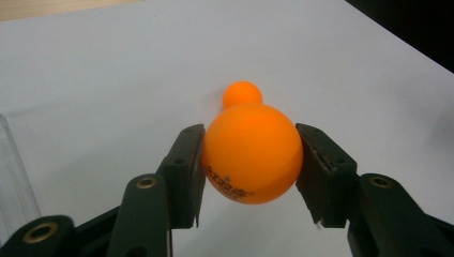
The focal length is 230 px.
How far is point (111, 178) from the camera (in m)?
0.180
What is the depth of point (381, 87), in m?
0.341
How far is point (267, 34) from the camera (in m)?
0.342
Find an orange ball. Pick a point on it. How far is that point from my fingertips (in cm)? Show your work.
Where the fingertips would meet: pixel (246, 143), depth ≈ 11.4 cm
Orange ball: pixel (252, 153), depth ≈ 6.7 cm
Forward = object depth − fingertip depth = 6.7 − 11.4 = -4.7 cm
Right of the fingertips ≈ -0.2 cm
Down from the fingertips ≈ 0.0 cm
Distance = √(forward² + right² + down²) = √((-4.7)² + (-0.2)² + 0.0²) = 4.7 cm
